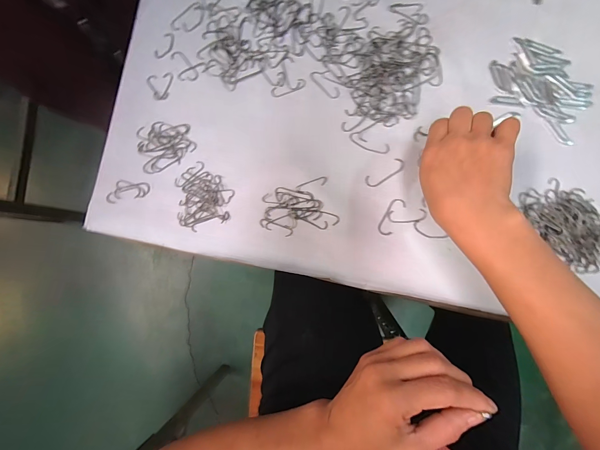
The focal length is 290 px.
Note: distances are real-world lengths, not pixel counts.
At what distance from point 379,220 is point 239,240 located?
0.164m

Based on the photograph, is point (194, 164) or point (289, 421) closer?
point (289, 421)

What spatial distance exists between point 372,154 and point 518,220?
167 mm

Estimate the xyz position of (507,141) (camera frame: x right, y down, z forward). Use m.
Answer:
(0.175, -0.070, 0.245)

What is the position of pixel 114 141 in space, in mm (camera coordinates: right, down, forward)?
(-234, -106, 367)

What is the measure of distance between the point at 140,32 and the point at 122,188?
207 millimetres

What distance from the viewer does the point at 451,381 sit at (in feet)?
0.669

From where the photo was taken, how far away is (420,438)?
205 mm

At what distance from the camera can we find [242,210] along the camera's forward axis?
34.8 centimetres

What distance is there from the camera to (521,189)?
0.325 meters

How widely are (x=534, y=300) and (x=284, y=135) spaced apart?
28.6 centimetres

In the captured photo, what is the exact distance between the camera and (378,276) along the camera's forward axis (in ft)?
1.070

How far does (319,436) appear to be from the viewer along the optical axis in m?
0.233

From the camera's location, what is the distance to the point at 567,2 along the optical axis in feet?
1.112

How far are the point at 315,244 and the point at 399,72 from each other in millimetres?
228

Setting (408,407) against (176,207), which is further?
(176,207)

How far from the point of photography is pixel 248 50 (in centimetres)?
36.7

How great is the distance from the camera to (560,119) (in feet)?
1.071

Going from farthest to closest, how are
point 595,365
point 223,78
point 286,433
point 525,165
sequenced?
point 223,78
point 525,165
point 286,433
point 595,365

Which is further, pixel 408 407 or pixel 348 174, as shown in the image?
pixel 348 174

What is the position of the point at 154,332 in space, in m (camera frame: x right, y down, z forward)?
(-0.588, 0.434, 1.177)

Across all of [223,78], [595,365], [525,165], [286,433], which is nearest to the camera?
[595,365]

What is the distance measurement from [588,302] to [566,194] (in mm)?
175
